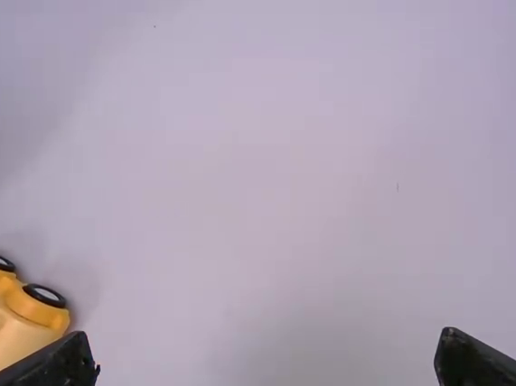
> depth of the car at (19,317)
[metres] Round it. Answer in a sentence.
The car at (19,317) appears at a camera distance of 0.21 meters.
> How far apart sideways are the gripper tips and the car at (19,317), and in what direction? [metres] Round it. Answer in a sentence.
Measured sideways from the fingers, the position of the car at (19,317) is 0.14 meters to the left.
